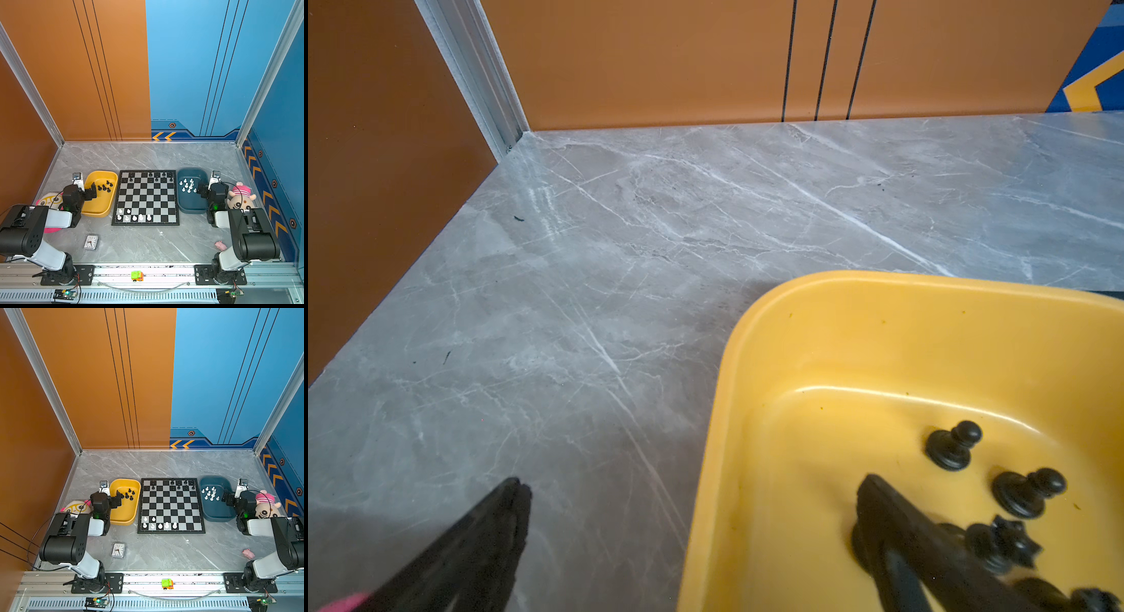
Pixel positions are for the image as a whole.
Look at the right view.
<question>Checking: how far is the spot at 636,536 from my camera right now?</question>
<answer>0.142 metres</answer>
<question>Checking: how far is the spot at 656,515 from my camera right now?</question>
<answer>0.147 metres</answer>
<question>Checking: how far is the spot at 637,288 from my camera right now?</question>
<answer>0.228 metres</answer>
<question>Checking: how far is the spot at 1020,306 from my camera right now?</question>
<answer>0.132 metres</answer>
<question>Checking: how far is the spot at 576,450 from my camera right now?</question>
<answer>0.164 metres</answer>
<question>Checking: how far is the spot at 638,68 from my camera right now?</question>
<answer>0.375 metres</answer>
